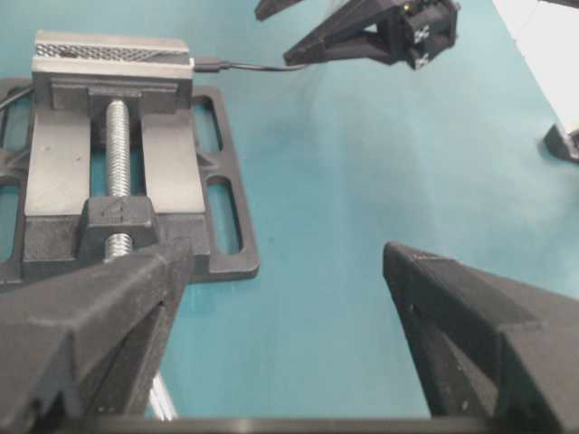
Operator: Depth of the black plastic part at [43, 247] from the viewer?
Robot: 293 millimeters.
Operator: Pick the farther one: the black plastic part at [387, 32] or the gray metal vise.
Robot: The black plastic part.
